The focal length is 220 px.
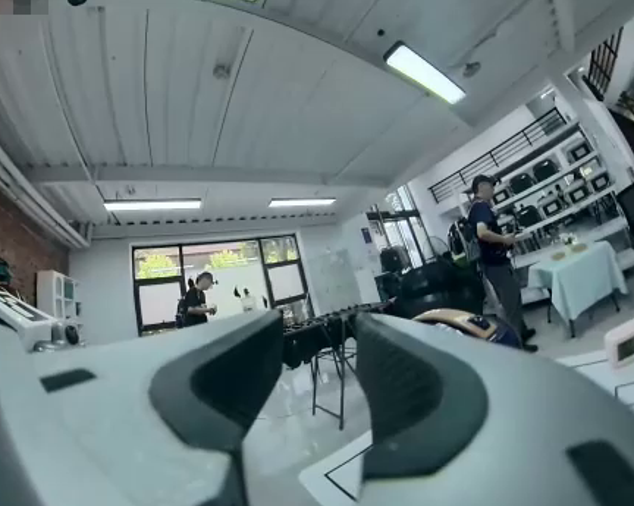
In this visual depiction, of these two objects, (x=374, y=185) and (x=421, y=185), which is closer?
(x=374, y=185)

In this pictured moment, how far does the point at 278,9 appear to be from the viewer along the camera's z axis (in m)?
0.899

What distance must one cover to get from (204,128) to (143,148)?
740mm

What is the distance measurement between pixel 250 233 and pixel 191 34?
3765mm

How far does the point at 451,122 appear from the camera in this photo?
8.568 ft

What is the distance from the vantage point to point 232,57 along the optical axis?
117.9 cm

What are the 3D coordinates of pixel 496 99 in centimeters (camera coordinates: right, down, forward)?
(269.5, -212.6, 220.6)

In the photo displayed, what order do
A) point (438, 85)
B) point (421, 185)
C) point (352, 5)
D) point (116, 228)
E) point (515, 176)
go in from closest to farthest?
point (352, 5) → point (438, 85) → point (515, 176) → point (116, 228) → point (421, 185)

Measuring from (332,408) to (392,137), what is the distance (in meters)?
3.354

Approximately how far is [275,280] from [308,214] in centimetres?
160.2

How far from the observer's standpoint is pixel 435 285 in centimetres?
119.5

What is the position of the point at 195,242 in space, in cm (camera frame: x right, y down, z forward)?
(-236.6, -13.8, 406.0)

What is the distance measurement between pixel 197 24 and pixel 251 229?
3810 millimetres

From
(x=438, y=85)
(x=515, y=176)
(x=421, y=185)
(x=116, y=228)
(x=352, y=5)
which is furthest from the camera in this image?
(x=421, y=185)

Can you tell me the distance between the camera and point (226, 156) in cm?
233.0

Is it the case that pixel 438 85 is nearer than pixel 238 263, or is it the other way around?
pixel 438 85

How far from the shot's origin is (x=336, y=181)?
11.410 feet

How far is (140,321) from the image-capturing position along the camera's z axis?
3337mm

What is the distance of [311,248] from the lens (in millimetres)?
4770

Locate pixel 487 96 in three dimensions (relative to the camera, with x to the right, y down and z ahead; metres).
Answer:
(2.424, -2.060, 2.118)

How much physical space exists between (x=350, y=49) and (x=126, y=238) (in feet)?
14.607

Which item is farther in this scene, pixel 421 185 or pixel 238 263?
pixel 421 185

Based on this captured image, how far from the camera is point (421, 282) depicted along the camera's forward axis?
1238 millimetres
